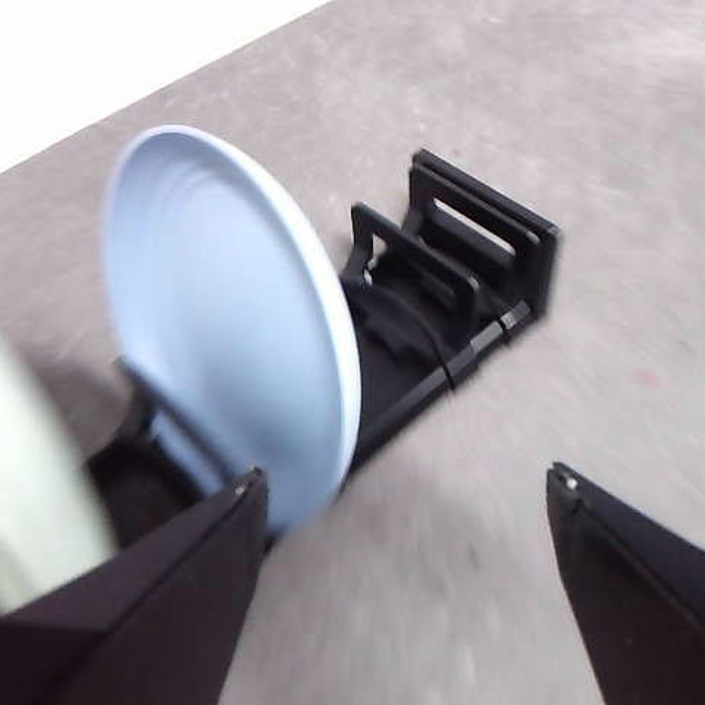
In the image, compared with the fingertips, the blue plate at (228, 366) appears higher.
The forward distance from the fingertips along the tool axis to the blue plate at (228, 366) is 0.20m.
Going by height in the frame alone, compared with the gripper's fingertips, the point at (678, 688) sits lower.
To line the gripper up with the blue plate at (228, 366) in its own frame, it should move 0.09m to the left and 0.05m down.
